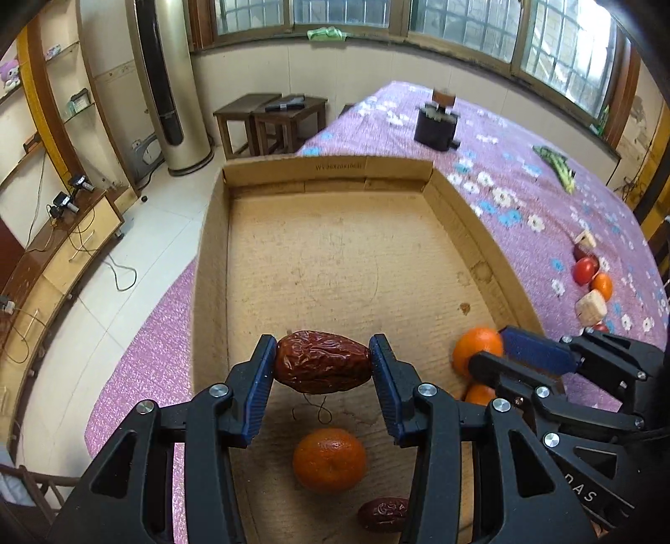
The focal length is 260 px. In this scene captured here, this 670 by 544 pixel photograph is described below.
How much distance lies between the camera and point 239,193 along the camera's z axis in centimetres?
21.3

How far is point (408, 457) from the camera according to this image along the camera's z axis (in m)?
0.11

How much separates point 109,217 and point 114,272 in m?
0.32

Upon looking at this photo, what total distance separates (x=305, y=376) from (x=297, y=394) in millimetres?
39

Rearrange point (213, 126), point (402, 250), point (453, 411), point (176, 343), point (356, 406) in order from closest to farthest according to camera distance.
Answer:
point (453, 411), point (356, 406), point (176, 343), point (402, 250), point (213, 126)

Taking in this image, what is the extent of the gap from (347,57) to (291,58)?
1.101 feet

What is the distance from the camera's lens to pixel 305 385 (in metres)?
0.10

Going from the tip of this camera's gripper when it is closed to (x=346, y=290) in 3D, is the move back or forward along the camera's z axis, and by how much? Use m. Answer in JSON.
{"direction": "forward", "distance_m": 0.042}

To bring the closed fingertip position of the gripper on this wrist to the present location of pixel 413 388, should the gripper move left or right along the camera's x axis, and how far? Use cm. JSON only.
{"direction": "right", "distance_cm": 3.2}

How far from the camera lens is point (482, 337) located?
125 mm

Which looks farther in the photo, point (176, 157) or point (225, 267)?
point (176, 157)

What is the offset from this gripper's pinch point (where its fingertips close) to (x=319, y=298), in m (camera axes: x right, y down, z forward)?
(-0.002, -0.019, 0.037)

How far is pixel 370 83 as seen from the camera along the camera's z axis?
1.06m

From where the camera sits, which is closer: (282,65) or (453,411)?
(453,411)

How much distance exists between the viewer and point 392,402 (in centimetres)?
7.6

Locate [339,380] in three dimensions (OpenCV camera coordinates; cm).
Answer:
(0.7, 4.5, 10.4)

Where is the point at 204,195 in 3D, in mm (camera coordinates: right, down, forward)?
(-742, -499, 1448)

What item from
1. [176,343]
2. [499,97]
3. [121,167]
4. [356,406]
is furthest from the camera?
[121,167]

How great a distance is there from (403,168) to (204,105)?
77.75 inches

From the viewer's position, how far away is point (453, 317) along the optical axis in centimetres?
16.7

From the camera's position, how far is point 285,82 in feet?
3.98

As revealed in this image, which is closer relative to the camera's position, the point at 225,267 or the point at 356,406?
the point at 356,406

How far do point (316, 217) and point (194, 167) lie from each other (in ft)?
5.97

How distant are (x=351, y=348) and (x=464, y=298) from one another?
121mm

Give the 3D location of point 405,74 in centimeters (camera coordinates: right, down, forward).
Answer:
(41.2, -99.0, 94.6)

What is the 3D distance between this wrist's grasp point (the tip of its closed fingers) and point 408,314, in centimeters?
6.9

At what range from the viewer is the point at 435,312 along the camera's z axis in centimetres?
16.8
